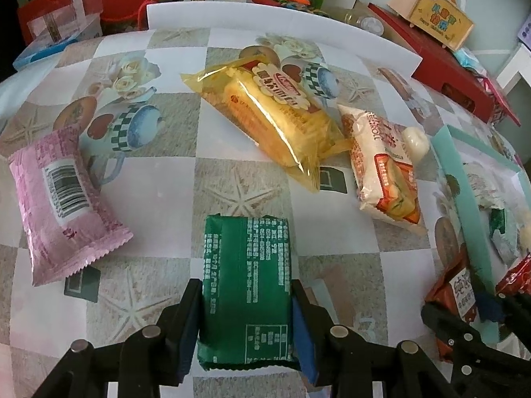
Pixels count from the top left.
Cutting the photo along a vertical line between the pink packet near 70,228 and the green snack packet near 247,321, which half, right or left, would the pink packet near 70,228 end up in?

left

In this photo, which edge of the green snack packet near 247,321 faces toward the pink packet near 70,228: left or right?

left

